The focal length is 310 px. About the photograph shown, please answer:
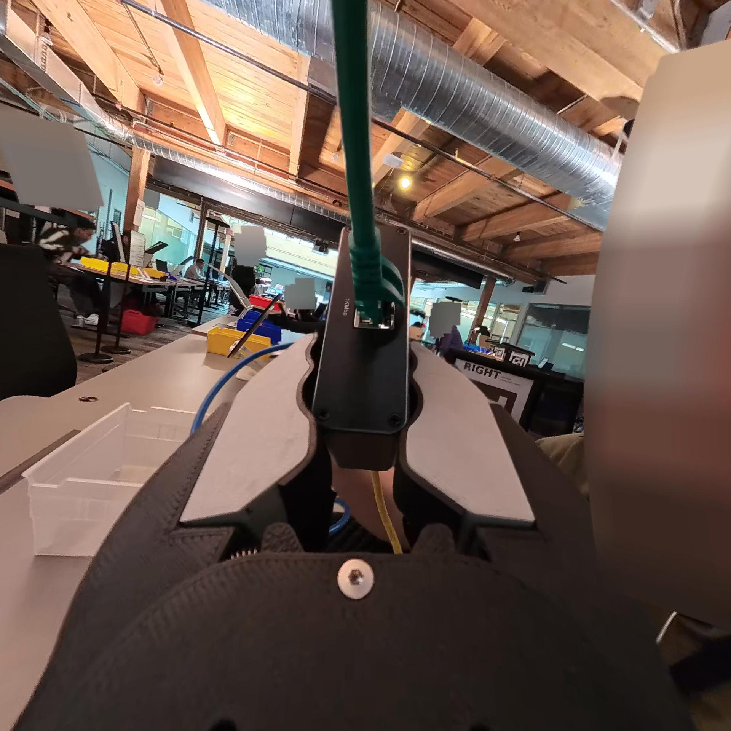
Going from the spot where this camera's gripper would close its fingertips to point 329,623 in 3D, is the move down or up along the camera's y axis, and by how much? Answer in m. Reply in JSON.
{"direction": "down", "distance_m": 0.047}

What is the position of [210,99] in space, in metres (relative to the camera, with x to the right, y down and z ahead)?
(-2.113, -3.617, 4.177)

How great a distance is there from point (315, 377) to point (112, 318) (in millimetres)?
4847

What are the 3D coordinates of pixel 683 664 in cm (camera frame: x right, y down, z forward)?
(27.5, 25.7, 26.4)

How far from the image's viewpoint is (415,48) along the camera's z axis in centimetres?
191.4

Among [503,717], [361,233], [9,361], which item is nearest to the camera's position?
[503,717]

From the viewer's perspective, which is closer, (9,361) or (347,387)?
(347,387)

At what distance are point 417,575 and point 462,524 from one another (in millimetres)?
17

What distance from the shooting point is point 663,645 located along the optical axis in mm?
280

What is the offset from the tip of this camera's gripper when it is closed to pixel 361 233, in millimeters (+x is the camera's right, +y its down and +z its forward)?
(0, -26, -62)

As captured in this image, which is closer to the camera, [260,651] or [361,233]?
[260,651]

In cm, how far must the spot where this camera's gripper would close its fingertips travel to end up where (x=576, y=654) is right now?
11.7

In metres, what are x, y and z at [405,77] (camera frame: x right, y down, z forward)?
(0.262, -1.893, 2.019)

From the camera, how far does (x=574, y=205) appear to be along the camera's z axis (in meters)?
3.232

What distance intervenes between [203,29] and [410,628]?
505.3 cm

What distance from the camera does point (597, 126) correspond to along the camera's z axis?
264.6 cm

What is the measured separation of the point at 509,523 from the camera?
2.43 inches

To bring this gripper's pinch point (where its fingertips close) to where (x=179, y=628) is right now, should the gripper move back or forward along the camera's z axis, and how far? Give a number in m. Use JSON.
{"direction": "back", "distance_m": 0.099}

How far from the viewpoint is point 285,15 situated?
1.795 m

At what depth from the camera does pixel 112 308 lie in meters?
3.671

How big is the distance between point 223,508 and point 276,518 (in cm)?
1.1

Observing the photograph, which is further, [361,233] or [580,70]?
[580,70]

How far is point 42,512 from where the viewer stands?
0.312 m

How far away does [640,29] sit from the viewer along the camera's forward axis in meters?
1.861

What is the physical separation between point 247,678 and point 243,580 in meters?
0.012

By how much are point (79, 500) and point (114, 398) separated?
58.3cm

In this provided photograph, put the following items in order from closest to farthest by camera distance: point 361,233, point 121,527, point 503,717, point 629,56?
point 503,717 → point 121,527 → point 361,233 → point 629,56
